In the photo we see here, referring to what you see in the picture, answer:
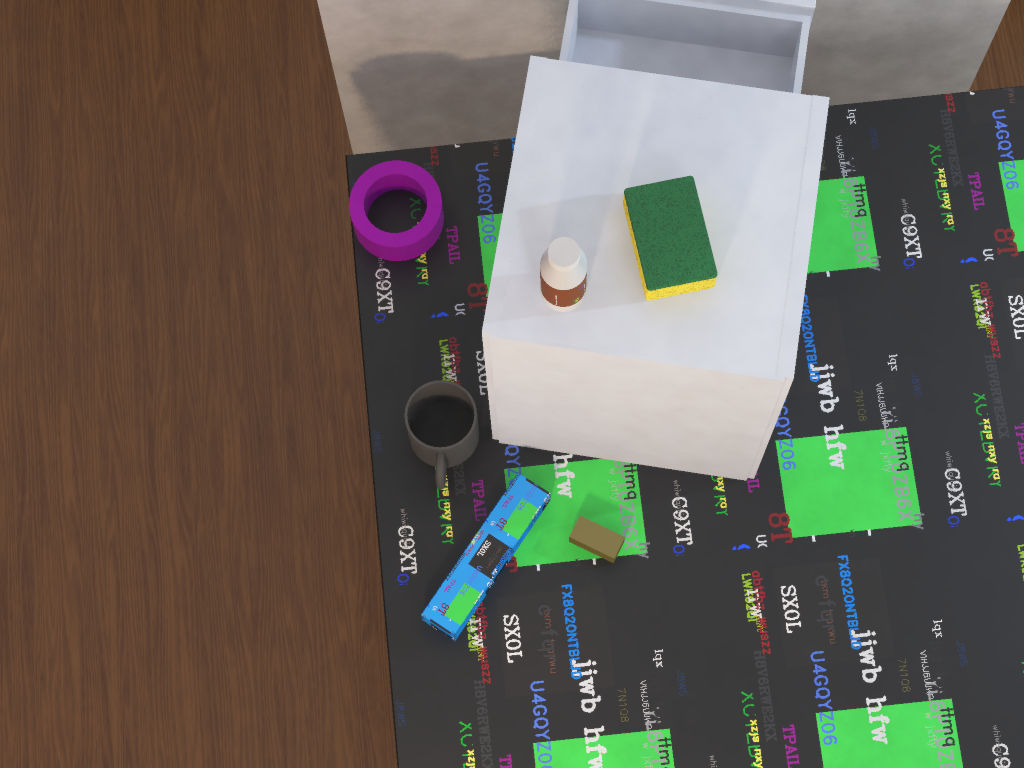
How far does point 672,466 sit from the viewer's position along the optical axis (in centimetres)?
231.7

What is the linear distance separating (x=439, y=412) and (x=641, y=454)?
24.6 centimetres

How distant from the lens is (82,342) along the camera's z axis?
325.9 cm

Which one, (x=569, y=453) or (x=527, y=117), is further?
(x=569, y=453)

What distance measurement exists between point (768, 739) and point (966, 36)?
1.012m

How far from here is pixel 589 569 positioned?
2.296 m

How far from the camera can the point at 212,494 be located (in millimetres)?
3180

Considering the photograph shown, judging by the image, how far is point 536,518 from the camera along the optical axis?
7.554 feet

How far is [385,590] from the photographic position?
2.293m

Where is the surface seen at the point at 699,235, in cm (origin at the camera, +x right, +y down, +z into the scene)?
(18.4, -14.5, 195.3)

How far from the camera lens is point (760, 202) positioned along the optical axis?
78.75 inches

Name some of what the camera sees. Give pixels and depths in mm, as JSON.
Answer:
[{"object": "sponge", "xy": [669, 238], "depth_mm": 1953}]

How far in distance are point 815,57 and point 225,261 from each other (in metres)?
1.103

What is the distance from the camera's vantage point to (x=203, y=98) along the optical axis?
338.3cm

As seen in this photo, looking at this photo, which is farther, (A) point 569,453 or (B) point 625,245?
(A) point 569,453

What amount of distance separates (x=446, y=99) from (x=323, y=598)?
0.872 meters

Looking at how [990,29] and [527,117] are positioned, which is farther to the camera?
[990,29]

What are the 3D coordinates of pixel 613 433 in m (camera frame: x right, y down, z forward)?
(0.113, 0.055, 2.224)
